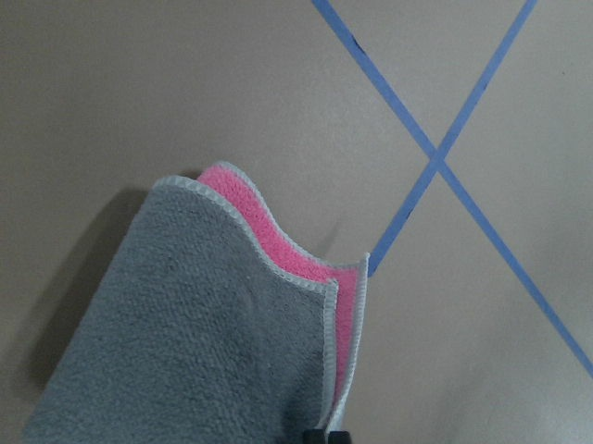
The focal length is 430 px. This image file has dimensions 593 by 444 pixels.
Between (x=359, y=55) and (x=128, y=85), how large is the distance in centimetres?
14.3

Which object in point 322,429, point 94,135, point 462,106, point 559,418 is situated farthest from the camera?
point 559,418

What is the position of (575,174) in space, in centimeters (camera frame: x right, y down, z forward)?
(26.4, -4.7, 40.5)

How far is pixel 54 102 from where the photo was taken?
0.182 m

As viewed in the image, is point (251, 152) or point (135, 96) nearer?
point (135, 96)

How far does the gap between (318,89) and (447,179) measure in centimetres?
12.2

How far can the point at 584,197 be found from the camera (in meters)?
0.413

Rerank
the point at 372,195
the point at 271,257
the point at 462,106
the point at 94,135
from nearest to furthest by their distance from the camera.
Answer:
the point at 94,135, the point at 271,257, the point at 372,195, the point at 462,106

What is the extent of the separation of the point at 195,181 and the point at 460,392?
248 millimetres

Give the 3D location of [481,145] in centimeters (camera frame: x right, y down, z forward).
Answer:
(14.2, -6.0, 33.1)

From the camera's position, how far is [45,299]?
179mm

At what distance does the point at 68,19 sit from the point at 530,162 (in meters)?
0.350

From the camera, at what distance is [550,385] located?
37.9 cm

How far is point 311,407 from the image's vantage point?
0.624 ft

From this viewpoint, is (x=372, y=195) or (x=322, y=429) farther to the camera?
(x=372, y=195)

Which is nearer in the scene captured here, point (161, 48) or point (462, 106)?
point (161, 48)

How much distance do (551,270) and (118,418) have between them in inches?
14.43

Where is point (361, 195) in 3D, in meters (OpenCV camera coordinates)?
(0.041, -0.018, 0.268)

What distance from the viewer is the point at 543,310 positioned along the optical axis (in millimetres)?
374

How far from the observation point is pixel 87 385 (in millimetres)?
169

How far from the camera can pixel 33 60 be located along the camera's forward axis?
17.9 cm

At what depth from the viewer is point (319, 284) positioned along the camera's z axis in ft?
0.702

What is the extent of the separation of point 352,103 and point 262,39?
0.067m
